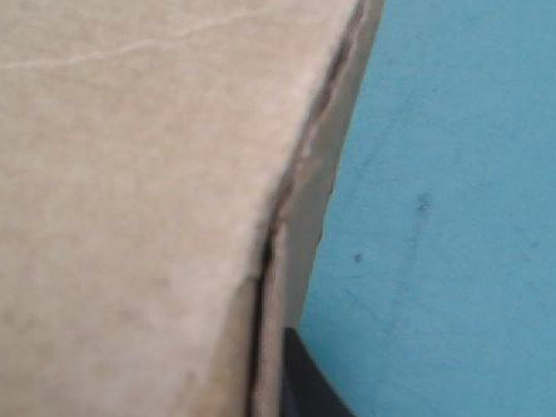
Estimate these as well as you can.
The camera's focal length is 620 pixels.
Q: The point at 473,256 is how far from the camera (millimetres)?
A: Approximately 266 millimetres
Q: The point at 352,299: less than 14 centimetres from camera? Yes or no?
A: No
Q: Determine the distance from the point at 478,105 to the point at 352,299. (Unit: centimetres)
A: Approximately 11.0 centimetres
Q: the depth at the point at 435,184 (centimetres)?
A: Approximately 27.9 centimetres
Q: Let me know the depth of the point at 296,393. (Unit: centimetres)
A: Approximately 9.3 centimetres
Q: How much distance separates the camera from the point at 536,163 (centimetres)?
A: Approximately 28.0 centimetres
